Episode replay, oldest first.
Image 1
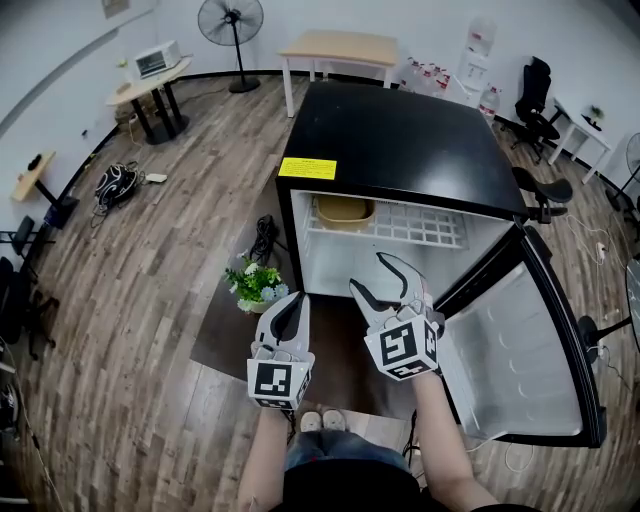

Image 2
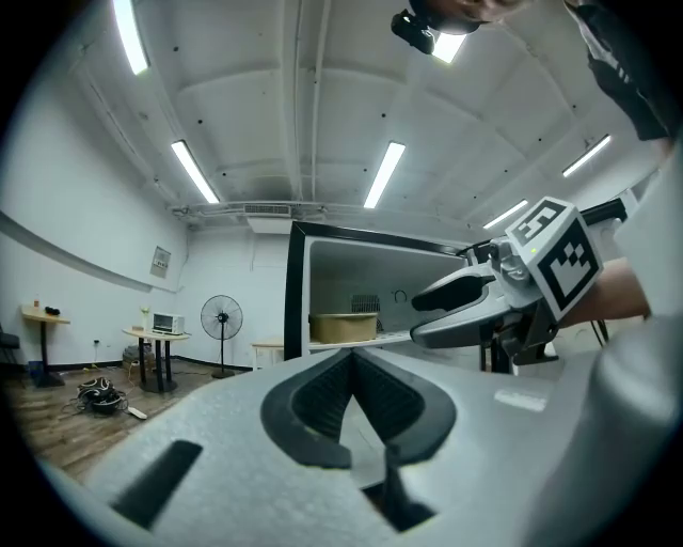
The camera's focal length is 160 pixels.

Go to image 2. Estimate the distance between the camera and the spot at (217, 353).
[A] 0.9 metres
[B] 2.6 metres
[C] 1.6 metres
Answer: [B] 2.6 metres
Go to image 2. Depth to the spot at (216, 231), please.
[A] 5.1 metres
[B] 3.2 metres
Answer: [B] 3.2 metres
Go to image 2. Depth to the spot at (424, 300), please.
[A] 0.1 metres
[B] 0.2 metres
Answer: [B] 0.2 metres
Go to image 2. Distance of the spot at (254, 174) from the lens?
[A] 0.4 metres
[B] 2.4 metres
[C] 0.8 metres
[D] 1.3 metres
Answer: [B] 2.4 metres
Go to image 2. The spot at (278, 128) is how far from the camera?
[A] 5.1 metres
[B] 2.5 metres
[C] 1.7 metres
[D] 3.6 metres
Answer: [C] 1.7 metres
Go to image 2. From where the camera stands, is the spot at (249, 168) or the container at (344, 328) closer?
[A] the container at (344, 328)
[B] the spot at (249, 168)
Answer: [A] the container at (344, 328)
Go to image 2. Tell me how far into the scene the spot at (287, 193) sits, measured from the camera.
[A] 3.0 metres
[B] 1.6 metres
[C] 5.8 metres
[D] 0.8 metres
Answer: [A] 3.0 metres
